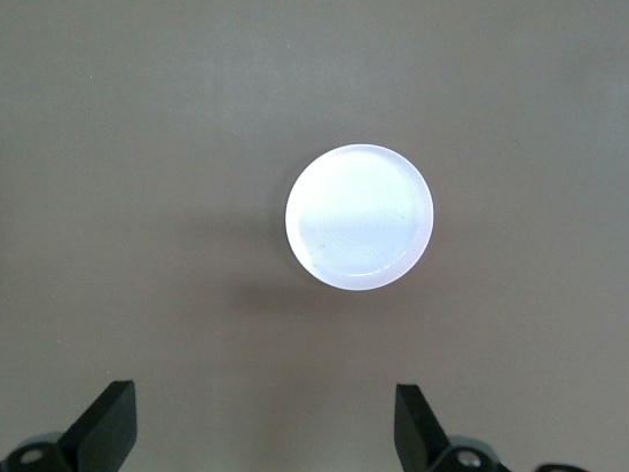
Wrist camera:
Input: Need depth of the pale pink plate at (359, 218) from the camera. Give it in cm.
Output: About 56.8 centimeters.
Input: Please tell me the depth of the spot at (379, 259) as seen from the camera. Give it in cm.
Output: About 58.0 centimeters.
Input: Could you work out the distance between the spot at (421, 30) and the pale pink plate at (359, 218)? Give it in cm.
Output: About 23.8 centimeters.
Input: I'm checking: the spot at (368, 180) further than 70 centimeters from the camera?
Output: No.
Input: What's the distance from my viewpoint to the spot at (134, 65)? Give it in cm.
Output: About 52.3 centimeters.
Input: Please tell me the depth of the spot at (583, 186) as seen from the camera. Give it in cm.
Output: About 58.0 centimeters.
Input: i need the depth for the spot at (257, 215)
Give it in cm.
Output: About 56.7 centimeters.
